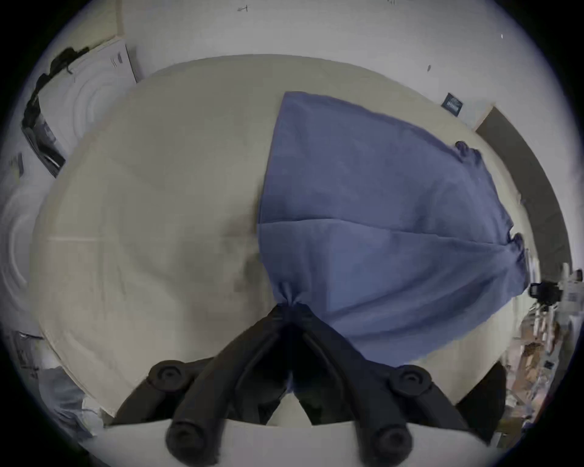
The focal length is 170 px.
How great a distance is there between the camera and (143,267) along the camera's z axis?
0.126m

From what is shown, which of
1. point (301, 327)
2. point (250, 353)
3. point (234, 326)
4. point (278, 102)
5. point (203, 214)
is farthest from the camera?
point (278, 102)

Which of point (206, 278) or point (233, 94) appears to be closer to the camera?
point (206, 278)

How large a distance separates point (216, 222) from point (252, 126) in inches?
6.08

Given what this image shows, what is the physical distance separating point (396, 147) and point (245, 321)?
0.321 meters

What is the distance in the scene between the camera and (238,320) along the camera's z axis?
12.5 centimetres

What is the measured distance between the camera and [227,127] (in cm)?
20.5

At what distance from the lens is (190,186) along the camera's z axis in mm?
163

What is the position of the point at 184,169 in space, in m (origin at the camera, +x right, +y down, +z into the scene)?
(-0.129, -0.077, 0.171)

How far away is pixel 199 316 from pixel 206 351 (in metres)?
0.031

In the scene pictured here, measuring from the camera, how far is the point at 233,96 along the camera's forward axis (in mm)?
250

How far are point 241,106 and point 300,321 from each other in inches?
12.45

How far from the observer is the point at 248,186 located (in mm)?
169

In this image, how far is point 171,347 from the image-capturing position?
0.346 ft

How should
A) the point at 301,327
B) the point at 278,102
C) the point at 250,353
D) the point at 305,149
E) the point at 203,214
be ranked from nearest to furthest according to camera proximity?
the point at 250,353, the point at 301,327, the point at 203,214, the point at 305,149, the point at 278,102

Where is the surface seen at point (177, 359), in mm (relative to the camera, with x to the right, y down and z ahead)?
(-101, 110, 103)

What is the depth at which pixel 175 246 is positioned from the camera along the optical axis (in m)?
0.138

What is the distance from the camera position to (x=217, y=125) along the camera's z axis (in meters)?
0.207

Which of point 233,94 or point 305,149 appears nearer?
point 305,149

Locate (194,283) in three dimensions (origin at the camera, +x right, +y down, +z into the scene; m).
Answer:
(-0.085, 0.042, 0.129)

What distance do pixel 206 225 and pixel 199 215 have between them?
15 millimetres

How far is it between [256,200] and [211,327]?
0.123 metres
